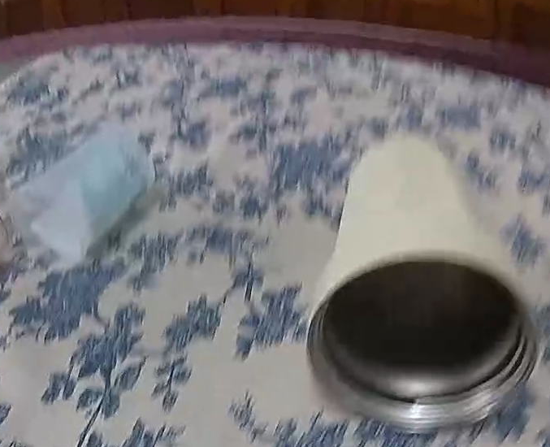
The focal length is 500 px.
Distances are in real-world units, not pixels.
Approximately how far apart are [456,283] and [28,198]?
23.7cm

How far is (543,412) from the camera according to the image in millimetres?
208

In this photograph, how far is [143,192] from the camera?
0.32 m

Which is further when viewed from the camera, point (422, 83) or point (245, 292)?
point (422, 83)

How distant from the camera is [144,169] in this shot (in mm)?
315

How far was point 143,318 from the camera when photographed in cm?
25.2

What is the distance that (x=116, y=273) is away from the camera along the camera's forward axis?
28.2 cm

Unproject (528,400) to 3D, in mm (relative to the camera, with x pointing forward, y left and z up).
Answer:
(213, -128, -76)

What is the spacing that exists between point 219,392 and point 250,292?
0.216 ft

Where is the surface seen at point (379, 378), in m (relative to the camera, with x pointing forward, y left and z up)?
(0.211, -0.048, -0.066)

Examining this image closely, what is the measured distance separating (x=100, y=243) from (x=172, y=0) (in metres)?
1.12

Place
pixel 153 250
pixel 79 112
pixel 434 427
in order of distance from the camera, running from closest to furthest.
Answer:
1. pixel 434 427
2. pixel 153 250
3. pixel 79 112

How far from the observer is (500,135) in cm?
43.8

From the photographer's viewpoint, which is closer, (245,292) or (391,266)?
(391,266)

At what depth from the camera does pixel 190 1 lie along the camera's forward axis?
122.4 cm

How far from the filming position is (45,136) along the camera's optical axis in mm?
443

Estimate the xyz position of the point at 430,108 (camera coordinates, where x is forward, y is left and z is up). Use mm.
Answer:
(474, -155, 119)

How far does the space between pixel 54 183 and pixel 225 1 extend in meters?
1.08

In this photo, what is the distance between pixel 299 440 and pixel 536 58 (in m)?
1.15

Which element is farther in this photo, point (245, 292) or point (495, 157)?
point (495, 157)

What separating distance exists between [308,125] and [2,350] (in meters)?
0.30

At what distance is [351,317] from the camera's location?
20.9cm

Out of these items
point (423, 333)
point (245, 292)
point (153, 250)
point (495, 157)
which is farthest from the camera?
point (495, 157)
